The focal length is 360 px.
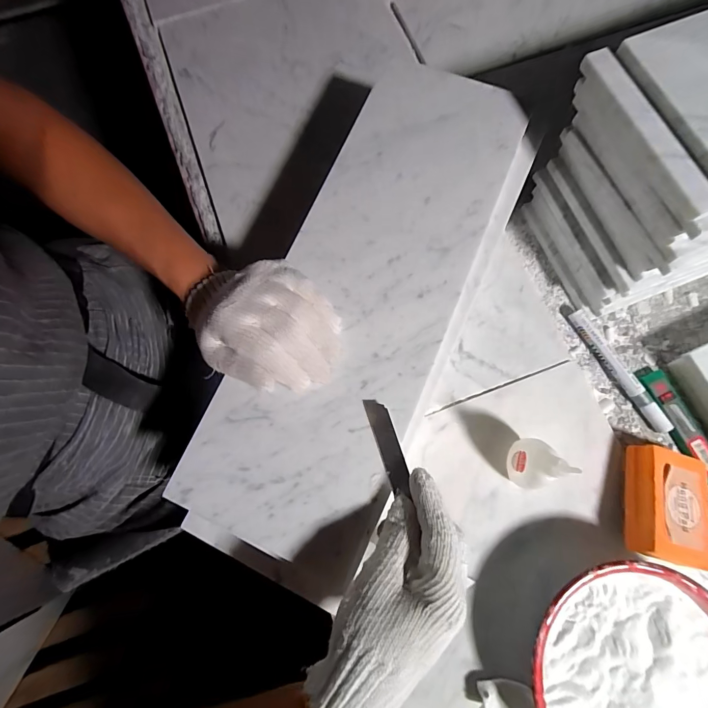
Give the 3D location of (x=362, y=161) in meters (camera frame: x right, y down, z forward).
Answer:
(0.008, -0.180, 0.336)

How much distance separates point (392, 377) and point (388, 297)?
68 millimetres

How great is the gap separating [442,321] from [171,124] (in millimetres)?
457

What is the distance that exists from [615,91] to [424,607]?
38.7 cm

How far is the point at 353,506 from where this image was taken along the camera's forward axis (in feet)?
0.882

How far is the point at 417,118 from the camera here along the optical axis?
1.153 feet

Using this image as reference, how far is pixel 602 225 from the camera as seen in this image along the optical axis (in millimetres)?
339

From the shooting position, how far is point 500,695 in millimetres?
310

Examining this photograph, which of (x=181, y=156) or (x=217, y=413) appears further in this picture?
(x=181, y=156)

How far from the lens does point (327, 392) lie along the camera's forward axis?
0.286 metres

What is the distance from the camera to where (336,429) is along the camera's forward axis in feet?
0.927

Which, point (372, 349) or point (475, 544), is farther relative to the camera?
point (475, 544)

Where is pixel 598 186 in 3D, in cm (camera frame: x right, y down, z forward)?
(22.3, -15.3, 32.8)

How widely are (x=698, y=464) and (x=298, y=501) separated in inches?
14.37

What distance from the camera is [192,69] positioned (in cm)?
47.6

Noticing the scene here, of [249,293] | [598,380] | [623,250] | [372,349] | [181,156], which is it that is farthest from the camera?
[181,156]

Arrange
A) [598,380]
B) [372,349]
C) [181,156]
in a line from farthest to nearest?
[181,156]
[598,380]
[372,349]

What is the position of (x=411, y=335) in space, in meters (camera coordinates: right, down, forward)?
(0.047, -0.015, 0.296)

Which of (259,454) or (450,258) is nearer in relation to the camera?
(259,454)

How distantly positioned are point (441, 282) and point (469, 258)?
3.3 centimetres

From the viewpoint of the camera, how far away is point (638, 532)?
1.025 ft

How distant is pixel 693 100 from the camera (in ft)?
0.840

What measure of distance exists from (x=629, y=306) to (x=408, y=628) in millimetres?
396
